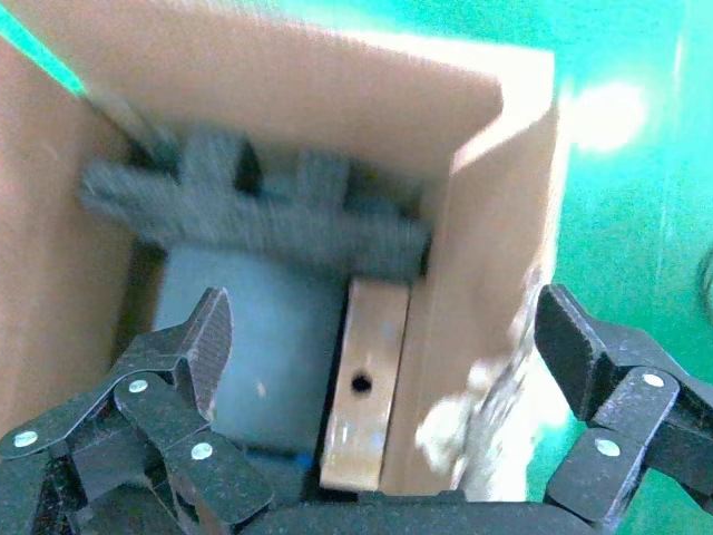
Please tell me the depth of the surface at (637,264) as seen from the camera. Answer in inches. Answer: ~16.1 inches
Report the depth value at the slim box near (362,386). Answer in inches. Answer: ~15.5 inches
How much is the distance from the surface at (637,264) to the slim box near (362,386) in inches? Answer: ~10.0 inches
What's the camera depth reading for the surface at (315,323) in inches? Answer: ~15.5 inches
